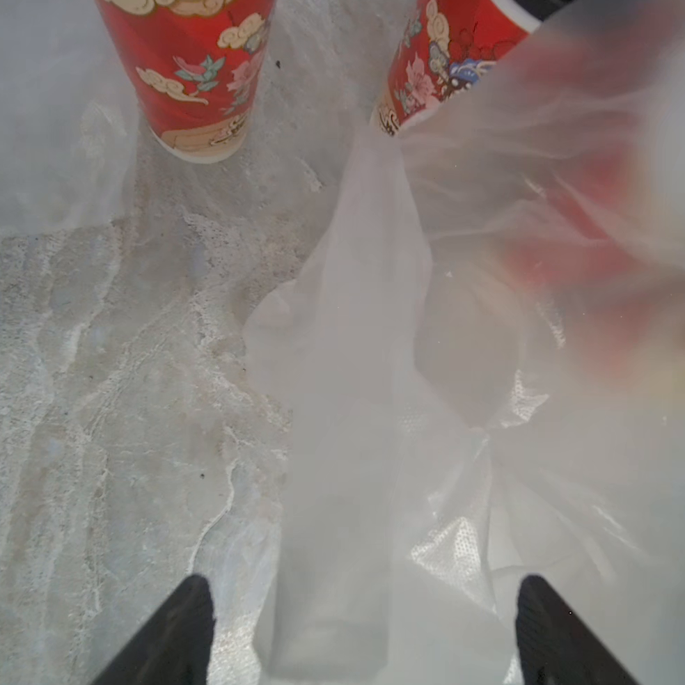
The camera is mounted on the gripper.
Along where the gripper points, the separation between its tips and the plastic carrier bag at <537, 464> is 7.5 in.
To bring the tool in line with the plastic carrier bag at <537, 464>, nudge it right.
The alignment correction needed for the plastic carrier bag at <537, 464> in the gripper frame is 4.6 in to the right and 5.5 in down.
